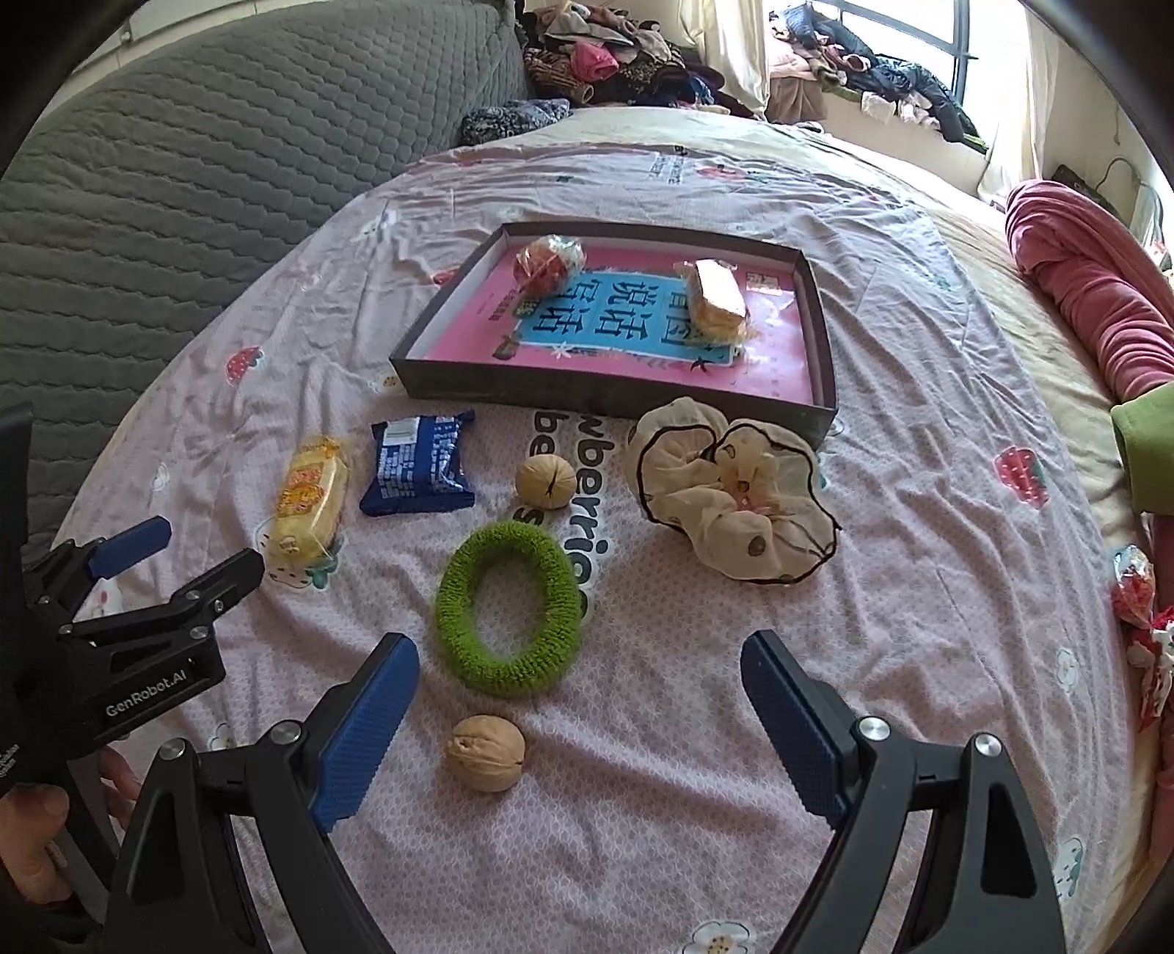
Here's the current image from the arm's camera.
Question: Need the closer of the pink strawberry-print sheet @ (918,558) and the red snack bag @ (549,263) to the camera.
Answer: The pink strawberry-print sheet is in front.

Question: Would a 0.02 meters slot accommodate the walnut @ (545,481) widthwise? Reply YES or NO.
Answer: NO.

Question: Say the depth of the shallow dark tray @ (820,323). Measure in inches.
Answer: Looks like 11.2 inches.

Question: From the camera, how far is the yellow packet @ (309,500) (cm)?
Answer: 23.4 centimeters from the camera.

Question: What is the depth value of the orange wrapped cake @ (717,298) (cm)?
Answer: Close to 29.9 centimeters.

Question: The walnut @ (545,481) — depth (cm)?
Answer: Roughly 23.3 centimeters from the viewpoint.

